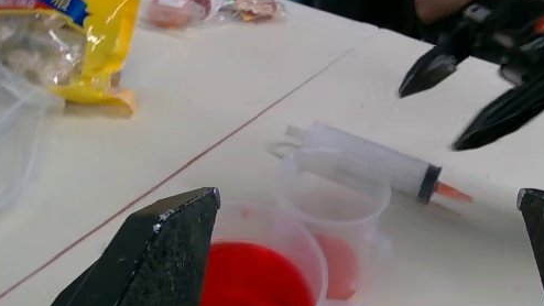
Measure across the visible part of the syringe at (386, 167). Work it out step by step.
True size ≈ 20.0 cm
Endpoints: (288, 130), (472, 200)
Apparent size = √((472 - 288)² + (200 - 130)²) = 197 px
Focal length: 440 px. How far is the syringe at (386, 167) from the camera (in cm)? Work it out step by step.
Distance = focal length · true size / apparent size = 440 · 20.0 / 197 = 44.7 cm
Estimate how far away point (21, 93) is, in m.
0.366
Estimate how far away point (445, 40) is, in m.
0.309
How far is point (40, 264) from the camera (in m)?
0.298
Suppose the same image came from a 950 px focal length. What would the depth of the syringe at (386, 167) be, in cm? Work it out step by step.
Distance = focal length · true size / apparent size = 950 · 20.0 / 197 = 96.4 cm
